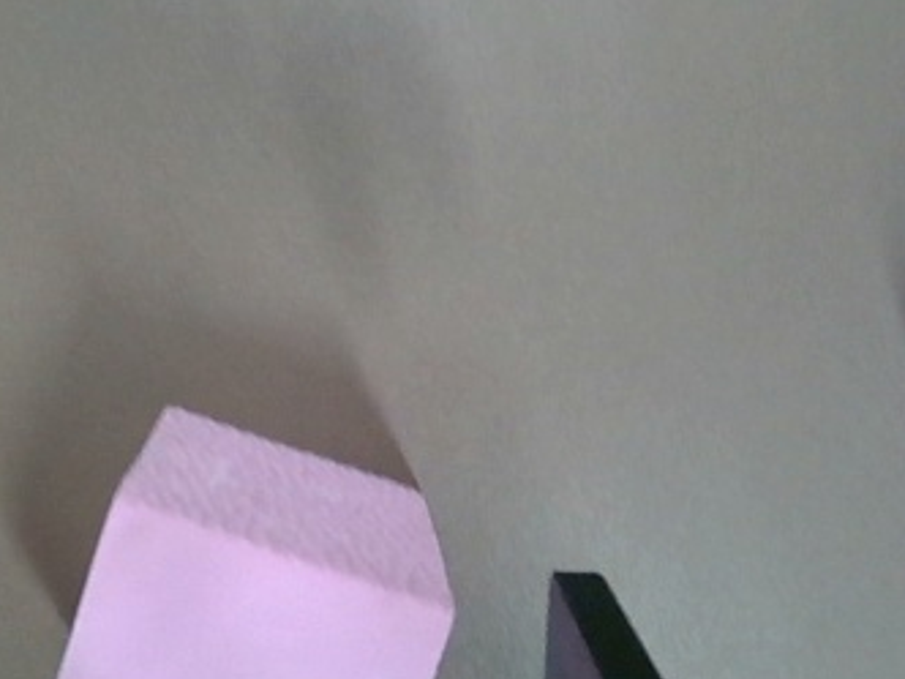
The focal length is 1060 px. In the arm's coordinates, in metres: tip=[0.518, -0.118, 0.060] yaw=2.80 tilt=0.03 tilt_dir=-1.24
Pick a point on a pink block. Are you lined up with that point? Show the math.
Pink block: at (263, 620)
Spot straight below the gripper: (243, 601)
Gap right in the picture: about 0.002 m
Gap up in the picture: about -0.003 m
Picture right, in the arm's axes = (cos(yaw), sin(yaw)) = (cos(2.80), sin(2.80)) = (-0.942, 0.335)
Picture up, in the arm's axes = (-sin(yaw), cos(yaw)) = (-0.335, -0.942)
Move = gap right * picture right + gap up * picture up = 0.002 * (-0.942, 0.335) + (-0.003) * (-0.335, -0.942) = (-0.001, 0.003) m
New position = tip + move = (0.518, -0.118) + (-0.001, 0.003) = (0.517, -0.115) m
Length of the move = sqrt((-0.001)^2 + 0.003^2) = 0.003 m
Lined up (within 0.02 m)? 0.003 < 0.02, so yes
